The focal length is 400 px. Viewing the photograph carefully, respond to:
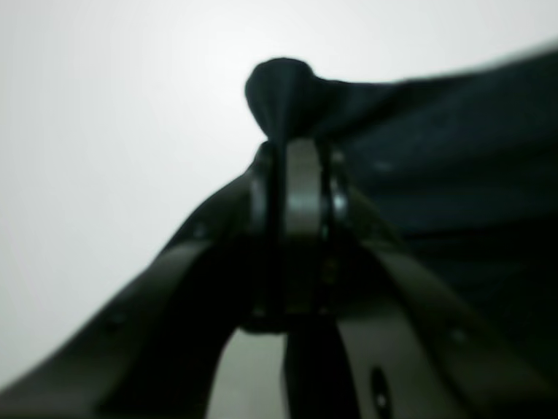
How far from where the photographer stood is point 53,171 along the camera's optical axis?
20.8cm

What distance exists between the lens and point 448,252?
0.512ft

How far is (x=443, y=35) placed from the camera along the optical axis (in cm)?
16.7

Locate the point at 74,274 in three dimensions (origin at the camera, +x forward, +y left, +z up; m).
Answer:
(0.199, 0.100, -0.032)

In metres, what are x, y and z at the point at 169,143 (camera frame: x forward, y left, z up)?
(0.193, 0.052, 0.032)

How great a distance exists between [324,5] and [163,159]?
105 mm

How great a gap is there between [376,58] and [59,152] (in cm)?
16.5

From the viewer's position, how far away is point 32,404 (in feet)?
0.163

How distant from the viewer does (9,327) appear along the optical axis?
0.206 metres

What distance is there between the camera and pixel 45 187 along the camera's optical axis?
208mm

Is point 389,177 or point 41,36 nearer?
point 389,177

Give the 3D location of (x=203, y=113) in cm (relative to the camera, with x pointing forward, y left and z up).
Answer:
(19.0, 3.6, 4.6)

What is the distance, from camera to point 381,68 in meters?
0.172

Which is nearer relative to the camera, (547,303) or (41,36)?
(547,303)

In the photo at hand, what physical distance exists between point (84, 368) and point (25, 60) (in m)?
0.223

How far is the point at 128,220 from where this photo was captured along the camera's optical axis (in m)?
0.195

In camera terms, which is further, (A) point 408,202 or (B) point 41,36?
(B) point 41,36

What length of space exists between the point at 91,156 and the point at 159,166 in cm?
3.9

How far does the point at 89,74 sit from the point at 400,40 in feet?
0.512

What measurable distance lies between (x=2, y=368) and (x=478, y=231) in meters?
0.234

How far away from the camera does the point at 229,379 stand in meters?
0.175
